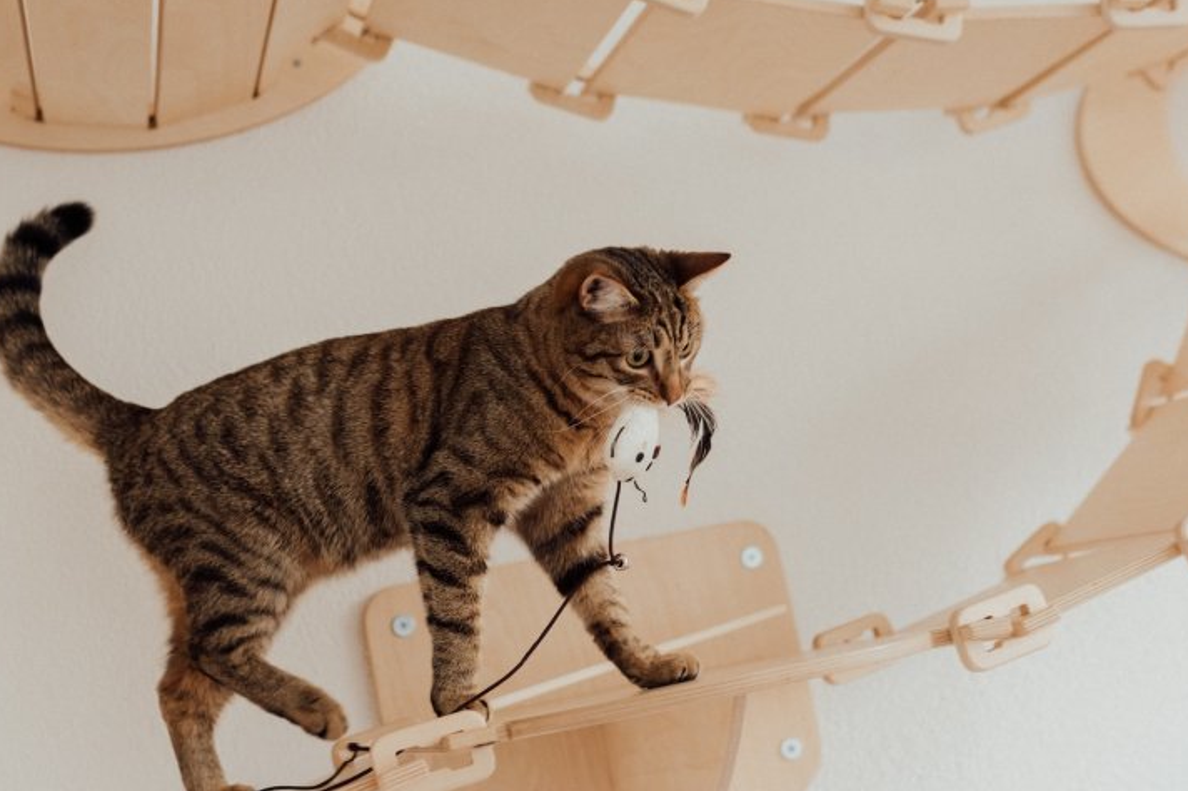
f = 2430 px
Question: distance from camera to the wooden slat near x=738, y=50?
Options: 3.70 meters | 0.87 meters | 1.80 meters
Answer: 1.80 meters

